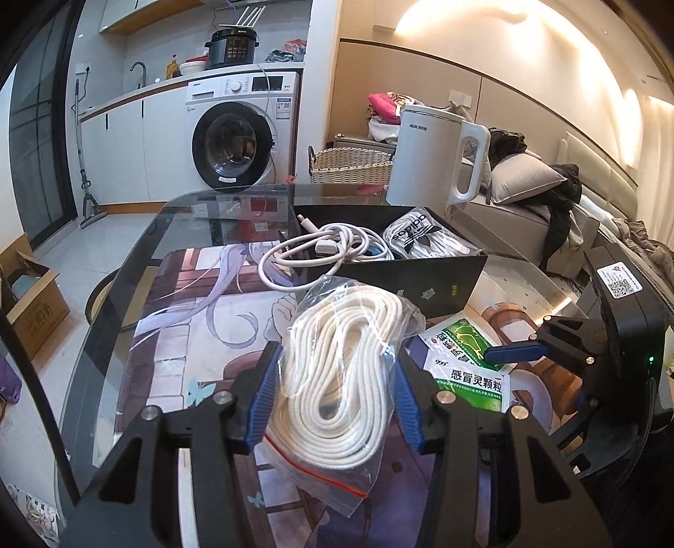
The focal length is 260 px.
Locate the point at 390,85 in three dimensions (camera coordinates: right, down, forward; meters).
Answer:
(0.366, -1.312, 1.360)

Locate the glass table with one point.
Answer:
(127,274)

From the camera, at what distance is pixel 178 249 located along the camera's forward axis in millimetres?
329

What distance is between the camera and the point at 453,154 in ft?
1.378

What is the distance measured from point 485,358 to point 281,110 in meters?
1.269

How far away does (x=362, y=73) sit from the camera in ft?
4.330

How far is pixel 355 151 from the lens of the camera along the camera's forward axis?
1.270m

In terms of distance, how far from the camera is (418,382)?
8.7 centimetres

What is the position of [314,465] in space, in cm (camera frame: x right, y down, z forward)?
(-0.9, 7.5, 8.6)

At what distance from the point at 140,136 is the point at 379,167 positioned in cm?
149.1

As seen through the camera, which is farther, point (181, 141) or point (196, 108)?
point (181, 141)

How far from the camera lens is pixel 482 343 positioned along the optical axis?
22.1cm

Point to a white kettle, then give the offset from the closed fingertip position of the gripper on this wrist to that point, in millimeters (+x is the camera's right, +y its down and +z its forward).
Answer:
(434, 160), offset (187, -261, 299)

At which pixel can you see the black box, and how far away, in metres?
(421, 278), 0.212 metres

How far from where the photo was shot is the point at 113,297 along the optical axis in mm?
223

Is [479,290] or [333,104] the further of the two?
[333,104]

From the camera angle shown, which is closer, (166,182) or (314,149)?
(314,149)

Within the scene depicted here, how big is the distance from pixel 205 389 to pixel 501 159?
1.673 m

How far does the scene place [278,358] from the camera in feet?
0.350

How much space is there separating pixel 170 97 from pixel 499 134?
6.224 ft

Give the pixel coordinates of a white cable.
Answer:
(320, 253)
